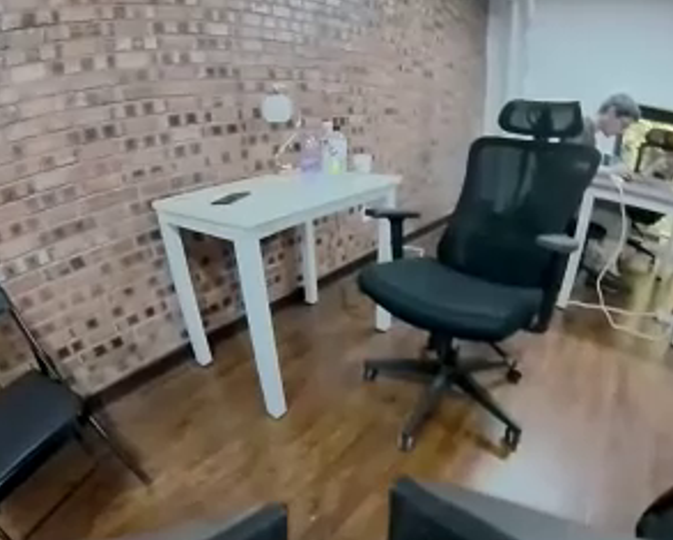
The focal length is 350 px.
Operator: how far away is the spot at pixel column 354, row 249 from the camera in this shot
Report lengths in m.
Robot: 2.35
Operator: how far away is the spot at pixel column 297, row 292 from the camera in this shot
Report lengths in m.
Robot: 2.03
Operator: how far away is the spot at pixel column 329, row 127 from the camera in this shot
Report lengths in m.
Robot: 1.23
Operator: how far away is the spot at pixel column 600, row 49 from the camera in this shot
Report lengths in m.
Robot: 2.57
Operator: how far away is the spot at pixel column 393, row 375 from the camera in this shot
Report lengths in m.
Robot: 1.40
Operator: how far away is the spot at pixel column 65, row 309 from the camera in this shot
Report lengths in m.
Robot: 1.09
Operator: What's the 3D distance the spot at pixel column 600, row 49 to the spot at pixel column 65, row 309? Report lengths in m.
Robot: 4.44
